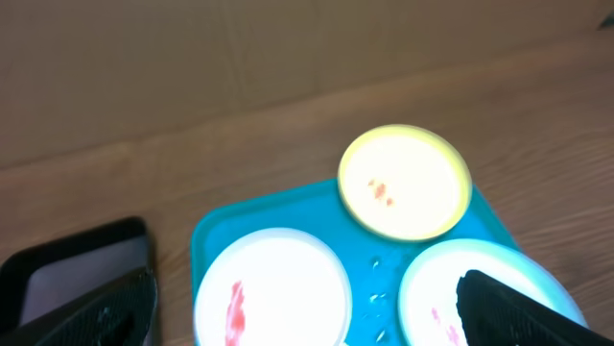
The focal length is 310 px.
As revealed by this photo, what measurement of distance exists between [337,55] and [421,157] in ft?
0.803

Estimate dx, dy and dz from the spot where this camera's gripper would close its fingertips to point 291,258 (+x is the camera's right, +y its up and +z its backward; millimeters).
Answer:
(-22, -79, -322)

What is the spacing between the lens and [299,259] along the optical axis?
0.415 meters

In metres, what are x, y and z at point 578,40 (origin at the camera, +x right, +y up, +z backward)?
(0.600, 0.294, -0.683)

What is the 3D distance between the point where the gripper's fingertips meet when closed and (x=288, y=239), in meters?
0.331

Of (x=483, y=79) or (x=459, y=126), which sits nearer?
(x=459, y=126)

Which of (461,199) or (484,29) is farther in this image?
(484,29)

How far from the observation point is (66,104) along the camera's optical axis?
0.503 m

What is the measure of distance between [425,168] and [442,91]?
0.719 feet

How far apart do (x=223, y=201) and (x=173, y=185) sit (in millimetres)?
96

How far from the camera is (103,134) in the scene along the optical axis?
562 mm

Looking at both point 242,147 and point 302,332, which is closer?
point 302,332

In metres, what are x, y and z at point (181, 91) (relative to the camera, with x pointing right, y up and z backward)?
(-0.221, 0.144, -0.544)

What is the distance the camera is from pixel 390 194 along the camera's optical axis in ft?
1.507

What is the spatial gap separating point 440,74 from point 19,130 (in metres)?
0.778

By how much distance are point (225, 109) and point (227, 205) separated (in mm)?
209

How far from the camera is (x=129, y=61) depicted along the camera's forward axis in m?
0.481

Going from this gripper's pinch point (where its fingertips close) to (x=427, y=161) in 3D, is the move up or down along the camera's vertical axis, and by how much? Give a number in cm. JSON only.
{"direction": "up", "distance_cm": 5.2}

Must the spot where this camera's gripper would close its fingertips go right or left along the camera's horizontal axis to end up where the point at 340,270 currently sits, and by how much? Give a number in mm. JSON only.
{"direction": "right", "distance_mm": 41}

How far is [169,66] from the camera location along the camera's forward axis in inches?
19.86

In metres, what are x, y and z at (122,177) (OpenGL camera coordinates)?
(-0.317, -0.006, -0.528)

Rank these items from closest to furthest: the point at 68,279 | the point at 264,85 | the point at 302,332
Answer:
the point at 302,332, the point at 68,279, the point at 264,85

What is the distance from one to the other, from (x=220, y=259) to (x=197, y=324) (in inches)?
3.07

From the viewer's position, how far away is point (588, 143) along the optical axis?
512 mm

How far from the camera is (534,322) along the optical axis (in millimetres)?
66

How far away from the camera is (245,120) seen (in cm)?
59.4

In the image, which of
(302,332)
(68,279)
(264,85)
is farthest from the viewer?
(264,85)
